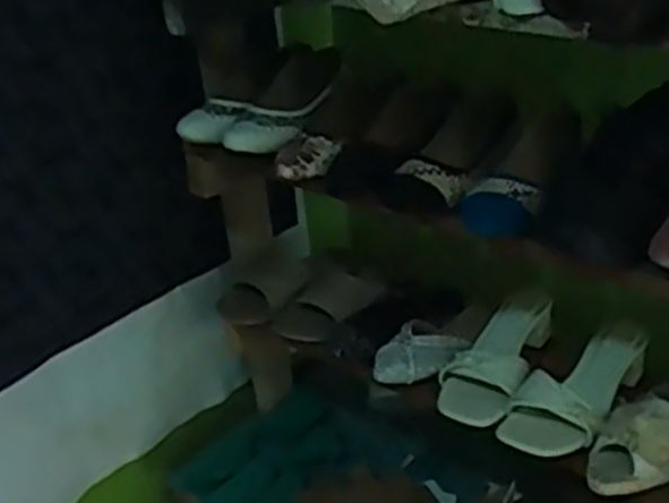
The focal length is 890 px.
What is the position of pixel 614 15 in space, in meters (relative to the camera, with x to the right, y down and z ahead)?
(0.205, -0.173, 0.652)

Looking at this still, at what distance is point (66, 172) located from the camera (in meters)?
1.076

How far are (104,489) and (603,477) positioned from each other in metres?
0.728

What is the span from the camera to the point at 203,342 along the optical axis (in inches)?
54.22

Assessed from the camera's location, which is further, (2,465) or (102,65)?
(2,465)

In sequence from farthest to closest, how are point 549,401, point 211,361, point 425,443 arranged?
point 211,361, point 425,443, point 549,401

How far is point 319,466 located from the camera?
4.258ft

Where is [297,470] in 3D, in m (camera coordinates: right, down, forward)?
(-0.054, 0.316, 1.291)

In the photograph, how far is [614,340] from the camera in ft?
3.308

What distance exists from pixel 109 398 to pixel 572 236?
722 millimetres

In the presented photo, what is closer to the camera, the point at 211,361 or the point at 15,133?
the point at 15,133

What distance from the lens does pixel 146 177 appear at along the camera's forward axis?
1173 millimetres

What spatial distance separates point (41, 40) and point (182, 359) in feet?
1.766

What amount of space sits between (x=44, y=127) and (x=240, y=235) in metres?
0.341

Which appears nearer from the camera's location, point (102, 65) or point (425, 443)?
point (102, 65)

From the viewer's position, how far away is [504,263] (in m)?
1.211

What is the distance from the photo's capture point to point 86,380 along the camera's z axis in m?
1.216

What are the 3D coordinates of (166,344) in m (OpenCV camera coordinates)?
(-0.247, 0.138, 1.322)

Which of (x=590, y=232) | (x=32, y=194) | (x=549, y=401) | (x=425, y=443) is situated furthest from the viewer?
(x=425, y=443)

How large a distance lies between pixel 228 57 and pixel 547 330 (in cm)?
52.7

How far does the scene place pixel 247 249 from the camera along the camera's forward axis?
1.327 metres

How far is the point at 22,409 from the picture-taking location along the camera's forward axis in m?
1.139

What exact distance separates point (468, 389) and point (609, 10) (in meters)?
0.497
